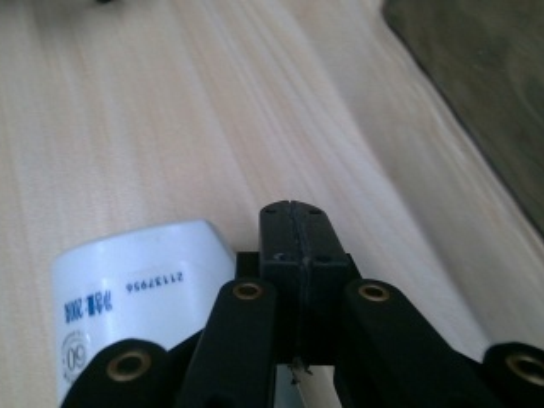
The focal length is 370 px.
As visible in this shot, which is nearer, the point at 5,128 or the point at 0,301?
the point at 0,301

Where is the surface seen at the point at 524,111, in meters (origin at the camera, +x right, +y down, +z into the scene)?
(0.072, -0.027, 0.109)

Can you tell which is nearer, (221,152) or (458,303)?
(458,303)

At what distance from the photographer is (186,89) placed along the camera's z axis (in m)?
0.151

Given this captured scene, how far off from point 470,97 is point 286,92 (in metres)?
0.065

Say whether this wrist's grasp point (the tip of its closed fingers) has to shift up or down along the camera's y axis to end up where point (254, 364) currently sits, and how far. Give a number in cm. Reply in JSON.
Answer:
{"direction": "down", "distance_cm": 1.7}

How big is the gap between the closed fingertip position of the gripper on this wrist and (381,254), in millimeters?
37

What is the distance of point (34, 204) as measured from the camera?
135mm

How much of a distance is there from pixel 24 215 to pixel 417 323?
138 millimetres

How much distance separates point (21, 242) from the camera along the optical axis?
0.428 ft

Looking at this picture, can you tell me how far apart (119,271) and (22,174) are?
0.083 m

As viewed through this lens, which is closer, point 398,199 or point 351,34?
point 398,199

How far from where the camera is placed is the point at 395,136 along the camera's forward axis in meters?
0.139

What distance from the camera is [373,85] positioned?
14.7cm

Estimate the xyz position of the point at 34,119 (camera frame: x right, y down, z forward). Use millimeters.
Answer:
(-99, -35, 148)

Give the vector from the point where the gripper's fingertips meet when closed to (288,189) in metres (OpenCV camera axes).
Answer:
(0.003, -0.012, 0.021)

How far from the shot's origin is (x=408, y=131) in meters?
0.139

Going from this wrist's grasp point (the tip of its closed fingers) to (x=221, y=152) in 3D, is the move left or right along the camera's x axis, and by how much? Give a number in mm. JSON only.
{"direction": "left", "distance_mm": 22}

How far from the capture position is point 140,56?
0.517ft

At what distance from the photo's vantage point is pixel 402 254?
4.89 inches

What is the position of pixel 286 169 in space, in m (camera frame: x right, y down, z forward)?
(0.005, -0.013, 0.136)

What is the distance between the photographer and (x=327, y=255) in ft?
0.253

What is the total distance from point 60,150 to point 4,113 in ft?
0.114

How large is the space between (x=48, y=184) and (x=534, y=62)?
0.533ft

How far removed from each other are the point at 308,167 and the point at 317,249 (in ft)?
0.201
